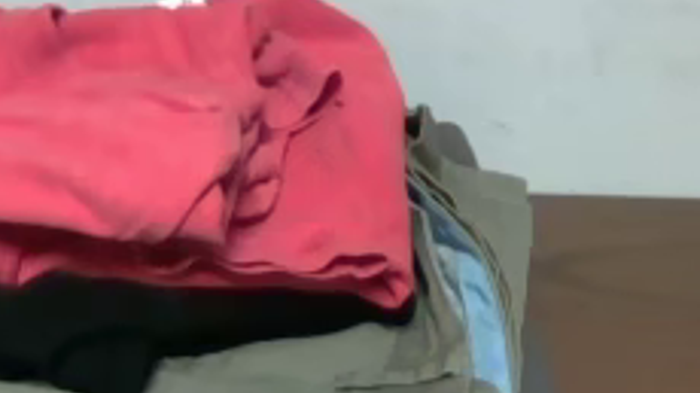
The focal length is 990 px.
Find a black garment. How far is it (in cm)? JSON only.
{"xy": [38, 330], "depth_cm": 33.0}
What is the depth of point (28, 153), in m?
0.326
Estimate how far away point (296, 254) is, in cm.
35.1
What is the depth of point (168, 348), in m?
0.352
